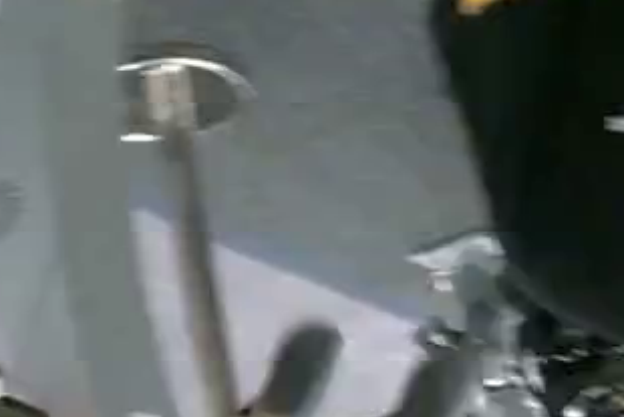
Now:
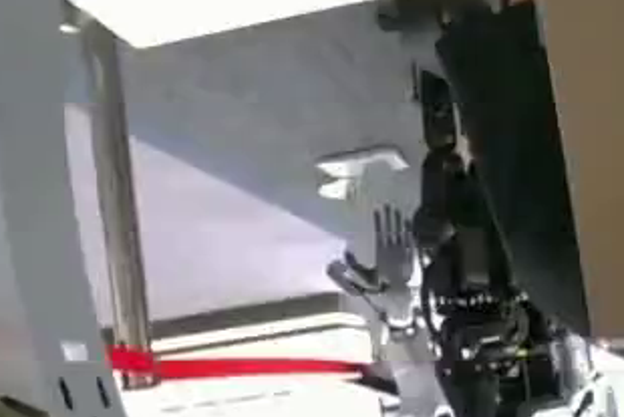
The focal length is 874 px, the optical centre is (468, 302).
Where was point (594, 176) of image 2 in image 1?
out of view
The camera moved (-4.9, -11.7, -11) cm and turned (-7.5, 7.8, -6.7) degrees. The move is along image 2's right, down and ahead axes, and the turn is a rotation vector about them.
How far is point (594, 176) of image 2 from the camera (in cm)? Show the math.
In image 1: out of view, so can't triangulate
Depth by eye ≈ 29.4 cm
